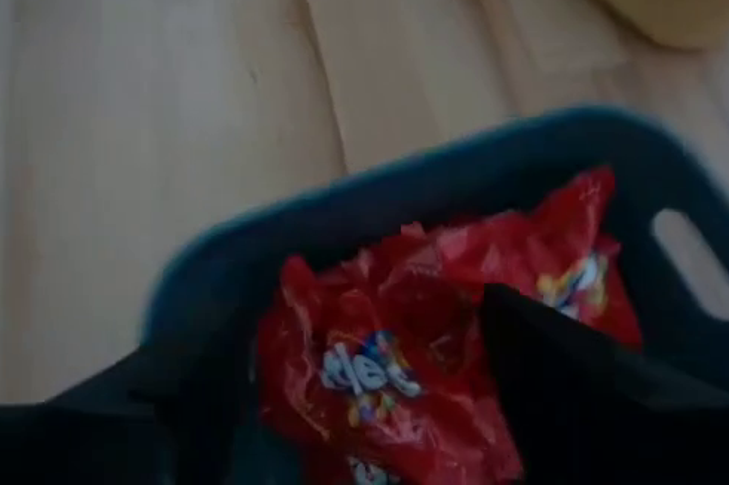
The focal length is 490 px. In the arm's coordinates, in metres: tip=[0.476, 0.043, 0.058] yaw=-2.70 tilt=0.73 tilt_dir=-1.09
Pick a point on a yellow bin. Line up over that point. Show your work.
Yellow bin: pixel (683, 8)
Spot straight below the gripper: (355, 309)
Error right in the image: about 0.137 m
Error up in the image: about 0.128 m
Image right, in the arm's axes = (cos(yaw), sin(yaw)) = (cos(-2.70), sin(-2.70)) = (-0.904, -0.427)
Image up, in the arm's axes = (-sin(yaw), cos(yaw)) = (0.427, -0.904)
Move = error right * image right + error up * image up = 0.137 * (-0.904, -0.427) + 0.128 * (0.427, -0.904) = (-0.069, -0.174) m
Goal = tip + move = (0.476, 0.043) + (-0.069, -0.174) = (0.407, -0.131) m
Distance to move = sqrt((-0.069)^2 + (-0.174)^2) = 0.187 m
Lined up before moving (within 0.02 m)? 0.187 >= 0.02, so no
